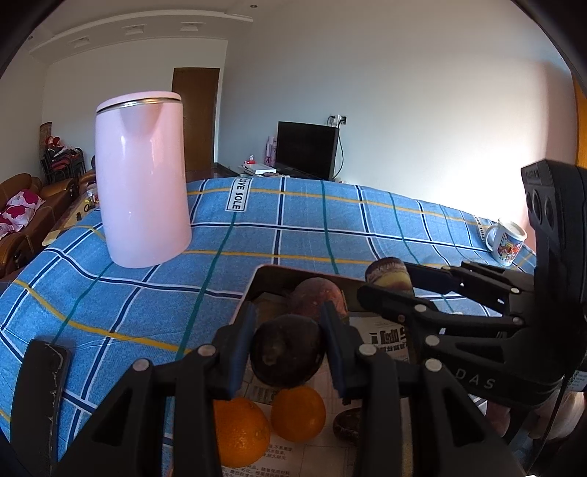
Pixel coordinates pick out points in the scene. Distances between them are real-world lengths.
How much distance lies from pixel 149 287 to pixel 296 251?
0.654ft

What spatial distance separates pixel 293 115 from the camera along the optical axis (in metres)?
1.975

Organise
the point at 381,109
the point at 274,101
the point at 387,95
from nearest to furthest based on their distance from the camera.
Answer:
the point at 387,95 → the point at 381,109 → the point at 274,101

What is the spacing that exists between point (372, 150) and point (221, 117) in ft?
10.870

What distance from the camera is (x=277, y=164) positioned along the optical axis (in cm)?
211.0

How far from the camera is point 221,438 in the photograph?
8.0cm

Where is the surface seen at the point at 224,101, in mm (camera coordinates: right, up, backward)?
(-1145, 2723, -3318)

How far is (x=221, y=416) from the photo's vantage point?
9.0 centimetres

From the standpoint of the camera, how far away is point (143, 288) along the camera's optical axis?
213mm

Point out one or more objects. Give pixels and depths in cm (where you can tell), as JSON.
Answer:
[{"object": "shallow tray", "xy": [279, 275], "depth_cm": 21.1}, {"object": "tall pink kettle", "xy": [141, 198], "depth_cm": 21.6}, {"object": "patterned mug", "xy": [508, 242]}, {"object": "blue checked cloth", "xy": [312, 228], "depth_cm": 37.1}, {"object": "dark round fruit", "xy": [288, 354], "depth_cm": 9.1}, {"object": "reddish fruit", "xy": [317, 297]}]

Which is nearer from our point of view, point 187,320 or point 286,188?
point 187,320

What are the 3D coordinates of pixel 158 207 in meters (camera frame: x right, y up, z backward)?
(-0.156, 0.053, -0.237)

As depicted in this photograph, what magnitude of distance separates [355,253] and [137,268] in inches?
12.24

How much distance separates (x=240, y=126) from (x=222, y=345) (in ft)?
11.571

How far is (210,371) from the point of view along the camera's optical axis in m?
0.070

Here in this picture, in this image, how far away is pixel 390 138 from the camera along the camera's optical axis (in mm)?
1253

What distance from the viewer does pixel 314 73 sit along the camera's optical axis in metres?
1.566

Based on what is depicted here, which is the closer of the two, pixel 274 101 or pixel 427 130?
pixel 427 130
